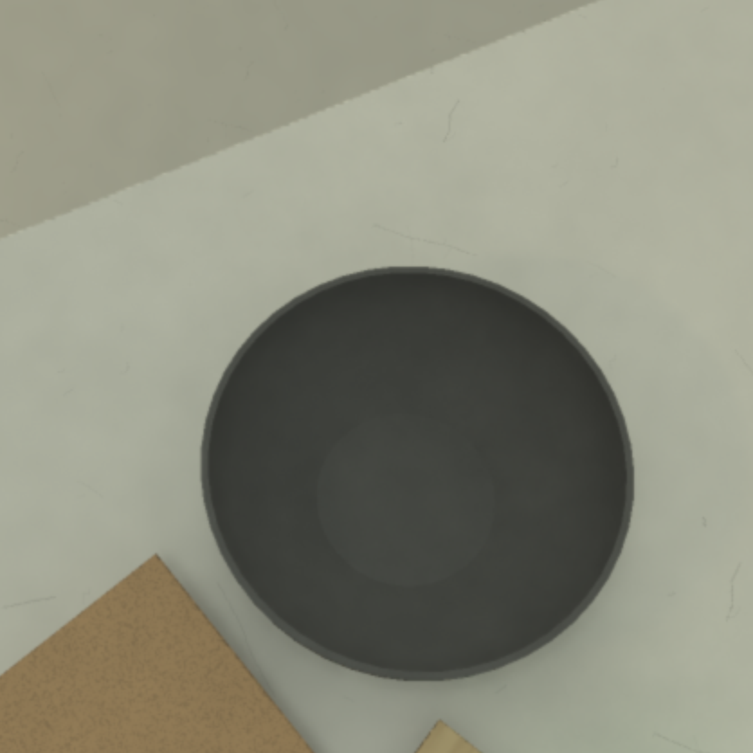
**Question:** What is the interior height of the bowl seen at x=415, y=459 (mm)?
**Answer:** 42

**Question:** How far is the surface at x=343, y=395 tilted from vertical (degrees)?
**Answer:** 55

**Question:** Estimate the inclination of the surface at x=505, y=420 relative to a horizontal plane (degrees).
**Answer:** 37

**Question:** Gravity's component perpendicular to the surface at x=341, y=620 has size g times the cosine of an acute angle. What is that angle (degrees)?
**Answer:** 43

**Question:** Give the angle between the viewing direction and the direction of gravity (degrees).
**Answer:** 22

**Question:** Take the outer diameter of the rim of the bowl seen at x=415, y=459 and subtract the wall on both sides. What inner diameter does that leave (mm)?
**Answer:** 130

